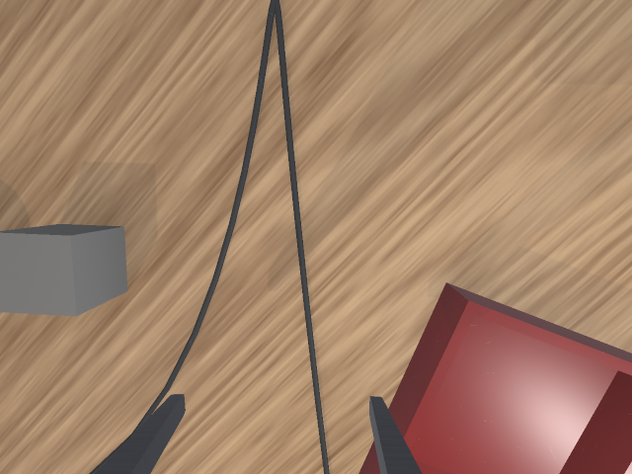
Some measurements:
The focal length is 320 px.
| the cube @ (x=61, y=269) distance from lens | 14 centimetres |
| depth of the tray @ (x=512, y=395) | 17 centimetres |
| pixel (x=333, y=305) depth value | 17 centimetres |
